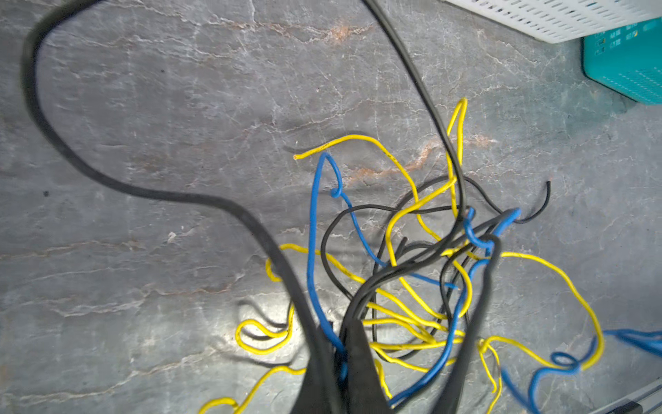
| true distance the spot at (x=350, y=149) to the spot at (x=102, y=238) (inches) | 6.1 |
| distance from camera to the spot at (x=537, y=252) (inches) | 10.4 |
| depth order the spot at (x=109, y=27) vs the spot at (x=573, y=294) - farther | spot at (x=573, y=294) |
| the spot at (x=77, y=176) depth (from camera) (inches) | 4.7 |
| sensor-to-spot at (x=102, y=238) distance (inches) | 4.8 |
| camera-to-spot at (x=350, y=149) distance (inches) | 7.0 |
